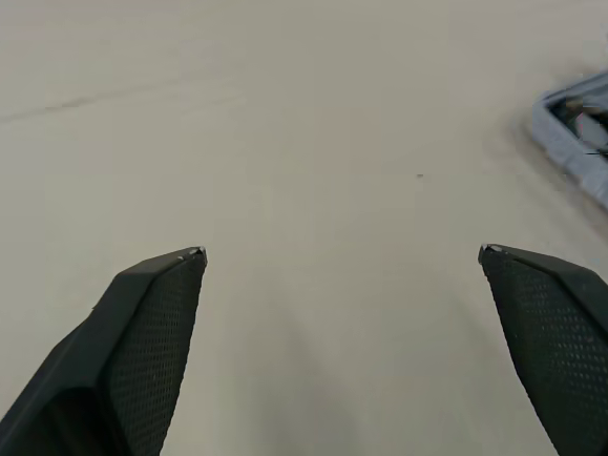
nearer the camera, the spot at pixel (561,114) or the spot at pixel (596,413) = the spot at pixel (596,413)
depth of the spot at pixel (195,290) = 9.8 cm
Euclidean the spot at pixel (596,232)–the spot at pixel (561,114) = 8.2 cm
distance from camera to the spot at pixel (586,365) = 6.3 cm
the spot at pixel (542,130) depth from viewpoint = 24.7 cm
